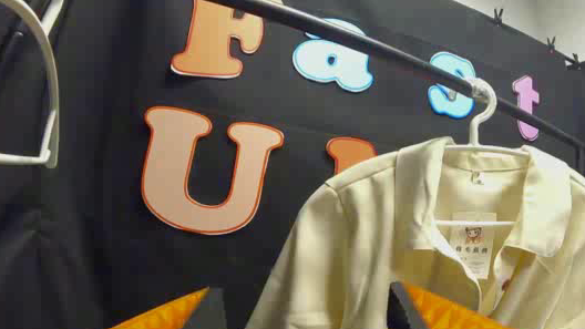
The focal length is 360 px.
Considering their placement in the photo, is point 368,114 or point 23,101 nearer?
point 23,101

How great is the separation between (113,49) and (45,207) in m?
0.49

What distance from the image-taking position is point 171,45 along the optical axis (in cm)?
84.1

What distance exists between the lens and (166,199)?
80.0 cm

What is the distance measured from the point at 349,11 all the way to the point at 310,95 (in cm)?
34.8

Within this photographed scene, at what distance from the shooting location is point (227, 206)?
0.83 meters

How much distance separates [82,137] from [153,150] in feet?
0.63

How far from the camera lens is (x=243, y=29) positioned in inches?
35.31

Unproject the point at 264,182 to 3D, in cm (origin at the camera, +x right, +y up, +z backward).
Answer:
(-6.9, -5.0, -85.5)

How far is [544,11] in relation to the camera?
1.84m

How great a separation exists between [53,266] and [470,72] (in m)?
1.36

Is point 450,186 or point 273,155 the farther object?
point 273,155

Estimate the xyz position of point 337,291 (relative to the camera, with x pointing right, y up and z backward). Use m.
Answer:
(0.050, -0.170, -0.388)

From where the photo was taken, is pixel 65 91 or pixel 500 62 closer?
pixel 65 91

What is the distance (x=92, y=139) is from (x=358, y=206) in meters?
0.70

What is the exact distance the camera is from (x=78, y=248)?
2.406ft

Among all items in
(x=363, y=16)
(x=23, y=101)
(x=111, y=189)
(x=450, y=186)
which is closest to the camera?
(x=450, y=186)

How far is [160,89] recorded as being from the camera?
0.83 metres

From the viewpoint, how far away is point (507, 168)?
367mm

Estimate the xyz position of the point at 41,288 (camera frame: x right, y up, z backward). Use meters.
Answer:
(-0.615, -0.367, -0.663)

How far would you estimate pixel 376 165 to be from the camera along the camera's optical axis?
41.1cm

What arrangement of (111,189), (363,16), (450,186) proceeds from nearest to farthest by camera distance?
1. (450,186)
2. (111,189)
3. (363,16)

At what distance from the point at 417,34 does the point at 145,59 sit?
817 millimetres
